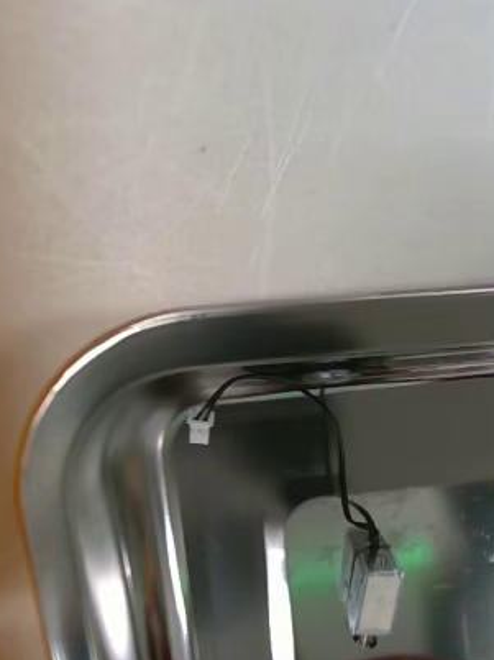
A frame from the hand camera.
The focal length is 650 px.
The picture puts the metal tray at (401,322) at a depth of 126 mm.
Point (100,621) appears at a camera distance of 141 mm.
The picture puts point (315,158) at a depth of 150 mm.
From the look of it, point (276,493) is 165 mm from the camera.
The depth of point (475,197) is 154 mm.
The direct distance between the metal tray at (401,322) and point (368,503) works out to 64 mm.
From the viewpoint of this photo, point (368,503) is 168 mm away.
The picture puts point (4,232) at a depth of 150 mm.
